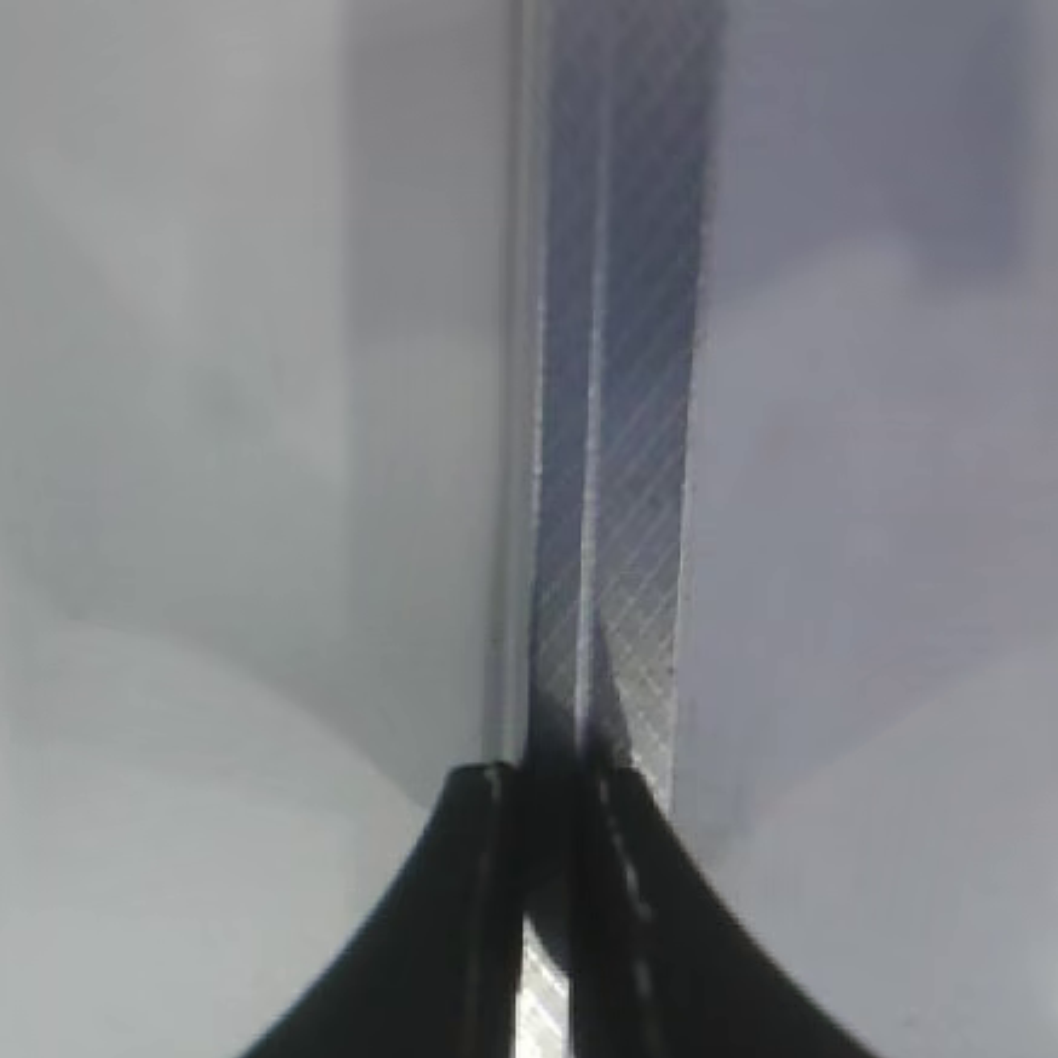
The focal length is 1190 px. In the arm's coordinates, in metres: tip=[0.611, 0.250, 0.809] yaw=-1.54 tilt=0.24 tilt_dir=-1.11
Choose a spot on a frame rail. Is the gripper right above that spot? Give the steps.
Frame rail: at (621, 437)
Spot straight below the gripper: (537, 832)
Error right in the picture ≈ 0.005 m
Error up in the picture ≈ 0.044 m
Picture right, in the arm's axes = (cos(yaw), sin(yaw)) = (cos(-1.54), sin(-1.54)) = (0.031, -1.000)
Picture up, in the arm's axes = (-sin(yaw), cos(yaw)) = (1.000, 0.031)
Move = error right × picture right + error up × picture up = 0.005 × (0.031, -1.000) + 0.044 × (1.000, 0.031) = (0.044, -0.004) m
Goal = tip + move = (0.611, 0.250) + (0.044, -0.004) = (0.655, 0.246) m
Distance to move = √(0.044² + (-0.004)²) = 0.044 m
Lined up (within 0.02 m)? 0.044 ≥ 0.02, so no
